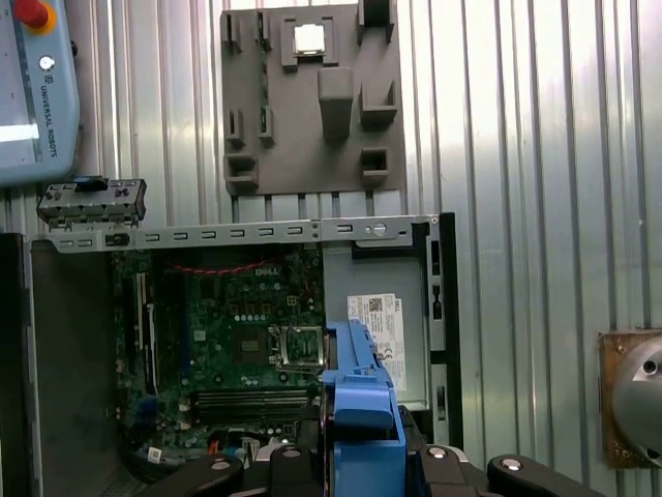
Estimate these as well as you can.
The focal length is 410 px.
how far away is the motherboard at pixel column 229, row 330 from the camera in this shot
Use inches. Roughly is fine.
18 inches
What's the range from the camera to pixel column 174, row 288? Use inches. Roughly is fine.
17 inches
Estimate, in the real 3D scene, the distance from the motherboard at pixel column 229, row 330 to pixel column 580, row 199. Use inches. Roughly is fine.
17 inches
Depth to the teach pendant at pixel column 31, row 94, please. Use inches. Roughly is fine.
18 inches
How far away from the viewer does pixel column 635, row 155 sit? Use inches. Roughly is fine.
19 inches
